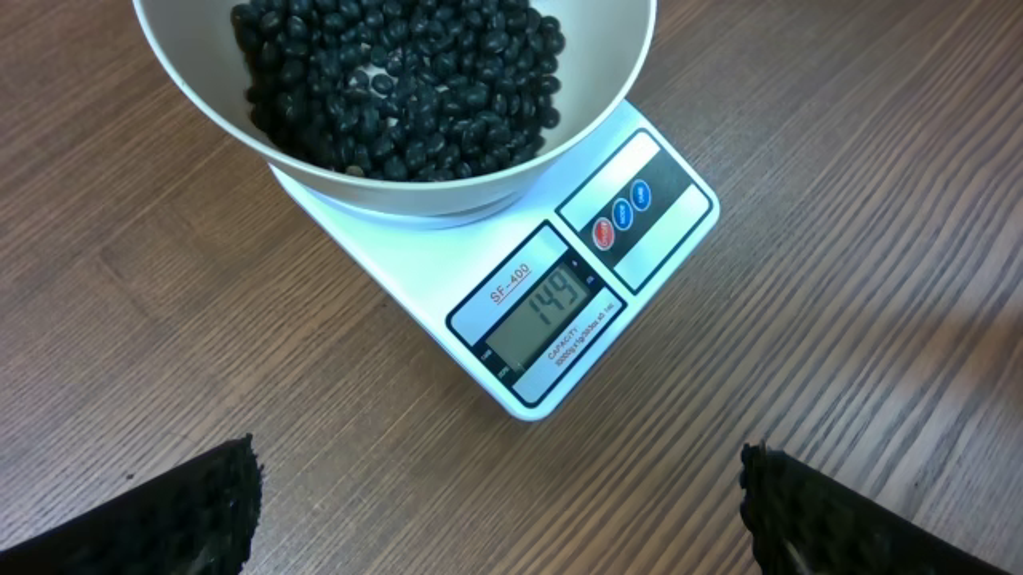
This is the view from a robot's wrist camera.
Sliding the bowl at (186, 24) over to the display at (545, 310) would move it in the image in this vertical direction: down.
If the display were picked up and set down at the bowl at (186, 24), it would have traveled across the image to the left.
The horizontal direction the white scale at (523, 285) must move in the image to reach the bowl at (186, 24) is left.
